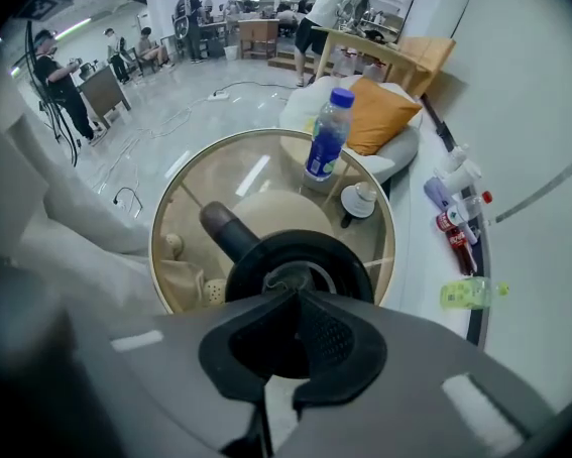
Prompt: Find the difference in distance from the camera, the spot at <432, 227> versus the small tea bag near <275, 280>. Answer in a sentence.
Response: Relative to the camera, the spot at <432, 227> is deeper than the small tea bag near <275, 280> by 26.4 centimeters.

Prompt: For the log: distance between the round black teapot near <352, 264> and the spot at <386, 251>? Answer in a sentence.
Response: The real-world distance between the round black teapot near <352, 264> and the spot at <386, 251> is approximately 29.4 centimeters.

Prompt: Compared with the spot at <386, 251>, is the round black teapot near <352, 264> closer to the camera? Reply YES or NO.
Response: YES

Prompt: Is the spot at <431, 248> less than 20 centimeters away from where the picture was taken? Reply YES or NO.
Response: NO

Prompt: In terms of depth, which comes first from the camera: the spot at <433, 287> or the spot at <243, 253>? Answer in a sentence.
Response: Measured from the camera, the closer of the spot at <433, 287> and the spot at <243, 253> is the spot at <243, 253>.

Prompt: Work out how far the spot at <300, 138> is from the camera's viewpoint. Answer in a sentence.
Response: The z-distance from the camera to the spot at <300, 138> is 43.0 centimeters.

